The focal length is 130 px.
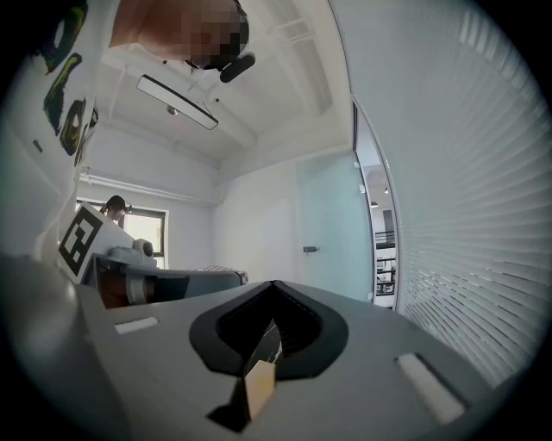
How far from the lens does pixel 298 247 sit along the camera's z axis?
1902 millimetres

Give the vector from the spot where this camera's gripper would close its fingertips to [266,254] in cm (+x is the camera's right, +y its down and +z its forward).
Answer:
(-14.9, 57.1, 203.3)

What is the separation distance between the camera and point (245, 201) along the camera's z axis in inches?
99.57

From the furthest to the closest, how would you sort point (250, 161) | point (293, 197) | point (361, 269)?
point (250, 161) → point (293, 197) → point (361, 269)

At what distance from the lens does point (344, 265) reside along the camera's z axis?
158.4 cm

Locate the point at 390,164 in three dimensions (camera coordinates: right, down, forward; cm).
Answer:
(69.8, -32.8, 61.2)

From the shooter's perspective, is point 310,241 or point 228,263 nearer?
point 310,241

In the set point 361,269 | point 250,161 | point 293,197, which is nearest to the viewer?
point 361,269

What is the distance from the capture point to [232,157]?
2.946m

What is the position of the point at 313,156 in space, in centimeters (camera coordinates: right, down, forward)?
(61.3, -101.0, 198.5)

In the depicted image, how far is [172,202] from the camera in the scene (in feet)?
7.689

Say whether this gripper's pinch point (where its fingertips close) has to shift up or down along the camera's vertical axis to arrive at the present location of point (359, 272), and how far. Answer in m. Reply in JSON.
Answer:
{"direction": "down", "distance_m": 0.683}

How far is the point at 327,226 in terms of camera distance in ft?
5.744

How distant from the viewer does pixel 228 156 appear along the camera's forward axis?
304.1 centimetres

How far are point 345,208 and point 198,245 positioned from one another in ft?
9.925

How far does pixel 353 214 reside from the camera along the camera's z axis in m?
1.612

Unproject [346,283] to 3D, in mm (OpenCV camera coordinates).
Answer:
(953, 905, 1536)

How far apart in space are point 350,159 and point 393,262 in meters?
1.560

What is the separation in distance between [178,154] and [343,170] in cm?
331.4

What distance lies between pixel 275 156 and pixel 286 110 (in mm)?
975

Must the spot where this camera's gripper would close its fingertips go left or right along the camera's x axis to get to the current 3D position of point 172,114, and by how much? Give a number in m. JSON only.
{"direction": "left", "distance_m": 1.523}

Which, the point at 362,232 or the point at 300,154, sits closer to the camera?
the point at 362,232

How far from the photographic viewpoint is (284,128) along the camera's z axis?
2.373 metres

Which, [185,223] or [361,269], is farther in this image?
[185,223]

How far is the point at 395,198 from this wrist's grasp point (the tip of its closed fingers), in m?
0.917

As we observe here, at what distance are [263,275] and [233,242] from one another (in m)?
0.921

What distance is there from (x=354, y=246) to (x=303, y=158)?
5.176 ft
